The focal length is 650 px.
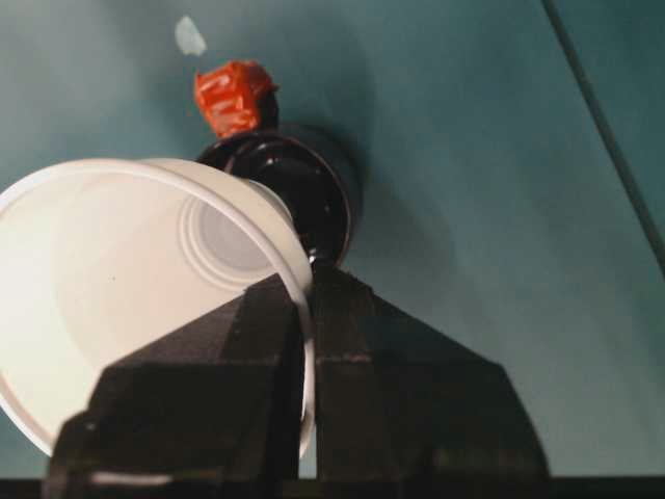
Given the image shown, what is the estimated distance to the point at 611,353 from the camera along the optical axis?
32.8 centimetres

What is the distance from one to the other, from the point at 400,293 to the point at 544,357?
0.081 meters

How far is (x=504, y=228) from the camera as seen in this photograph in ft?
1.039

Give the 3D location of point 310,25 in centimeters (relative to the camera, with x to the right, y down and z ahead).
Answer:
(-1.6, -11.9, 30.1)

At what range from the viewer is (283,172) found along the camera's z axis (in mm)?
298

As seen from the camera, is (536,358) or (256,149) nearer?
(256,149)

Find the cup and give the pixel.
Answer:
(115, 282)

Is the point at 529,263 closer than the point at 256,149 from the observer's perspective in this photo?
No

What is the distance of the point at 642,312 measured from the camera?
12.61 inches

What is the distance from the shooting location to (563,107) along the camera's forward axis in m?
0.298

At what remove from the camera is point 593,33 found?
11.33 inches

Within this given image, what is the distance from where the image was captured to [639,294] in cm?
31.8

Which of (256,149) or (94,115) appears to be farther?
(94,115)

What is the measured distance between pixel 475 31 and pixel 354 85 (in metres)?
0.060

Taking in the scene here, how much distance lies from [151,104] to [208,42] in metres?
0.043

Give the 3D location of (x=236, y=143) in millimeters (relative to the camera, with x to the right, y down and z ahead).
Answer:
(-44, -55, 265)

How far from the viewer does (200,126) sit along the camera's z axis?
0.322 meters

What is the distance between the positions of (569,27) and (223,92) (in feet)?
0.516
